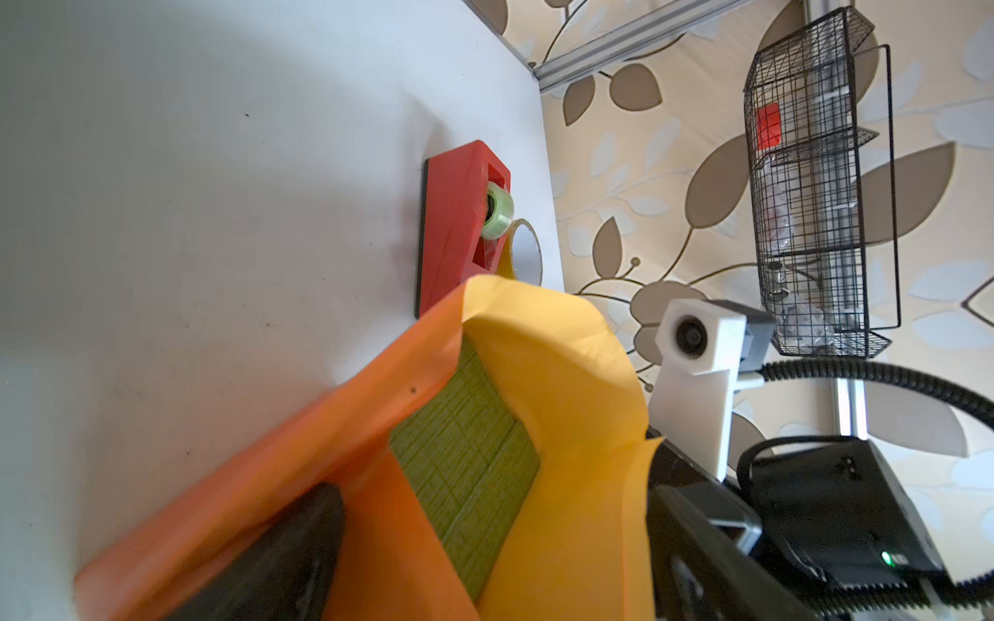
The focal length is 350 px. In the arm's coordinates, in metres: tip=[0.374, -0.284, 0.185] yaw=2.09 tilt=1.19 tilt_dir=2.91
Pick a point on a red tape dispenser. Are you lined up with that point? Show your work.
Red tape dispenser: pixel (457, 220)
Spot straight below the gripper: (203, 469)
Error right in the image ~ 0.129 m
Error up in the image ~ 0.177 m
Image right, in the arm's axes = (cos(yaw), sin(yaw)) = (cos(2.09), sin(2.09)) = (-0.496, 0.868)
Image up, in the arm's axes = (-sin(yaw), cos(yaw)) = (-0.868, -0.496)
Move = error right * image right + error up * image up = 0.129 * (-0.496, 0.868) + 0.177 * (-0.868, -0.496) = (-0.218, 0.024) m
Goal = tip + move = (0.374, -0.284) + (-0.218, 0.024) = (0.156, -0.260) m
Length of the move = sqrt((-0.218)**2 + 0.024**2) = 0.219 m
Lined up (within 0.02 m)? 0.219 >= 0.02, so no
